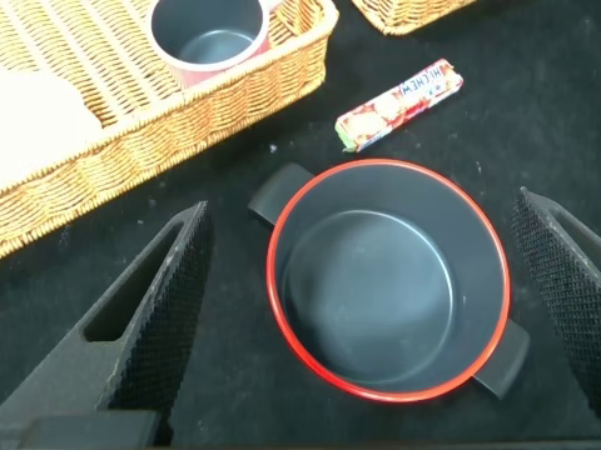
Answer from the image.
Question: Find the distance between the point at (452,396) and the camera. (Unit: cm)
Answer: 27.1 cm

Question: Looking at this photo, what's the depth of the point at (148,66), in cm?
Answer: 35.0 cm

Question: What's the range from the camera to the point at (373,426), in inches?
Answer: 10.3 in

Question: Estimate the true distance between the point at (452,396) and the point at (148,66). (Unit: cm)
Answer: 35.3 cm

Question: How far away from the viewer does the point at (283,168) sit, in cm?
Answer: 26.6 cm

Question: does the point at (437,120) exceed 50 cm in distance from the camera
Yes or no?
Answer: no

